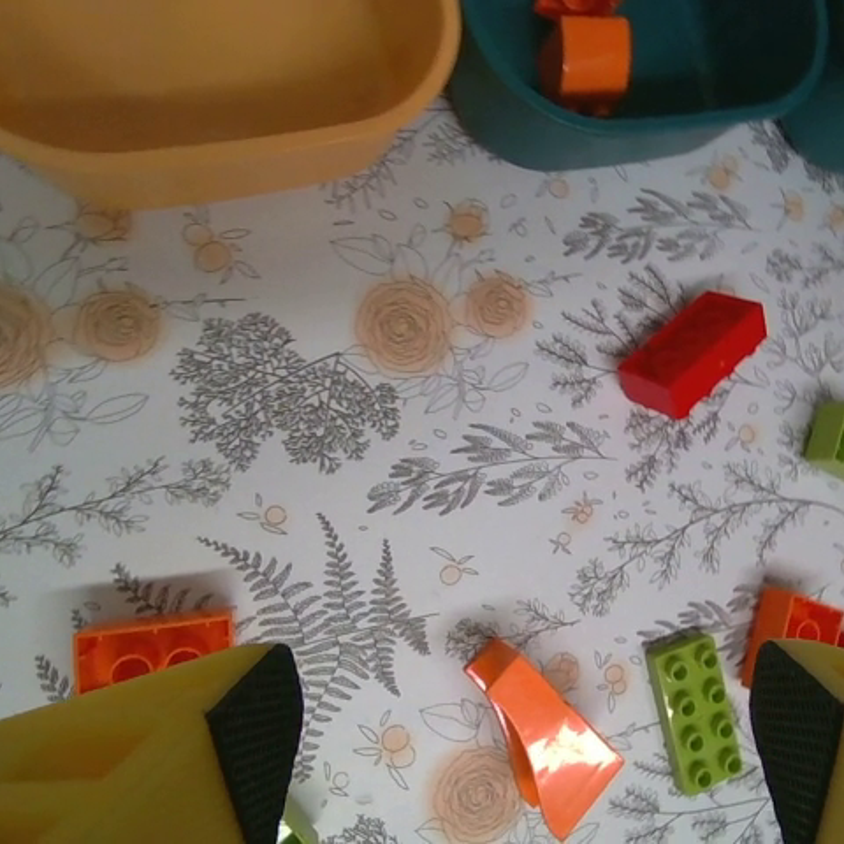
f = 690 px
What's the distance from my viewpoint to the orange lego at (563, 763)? approx. 10.1 in
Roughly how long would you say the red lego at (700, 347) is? approx. 2.6 in
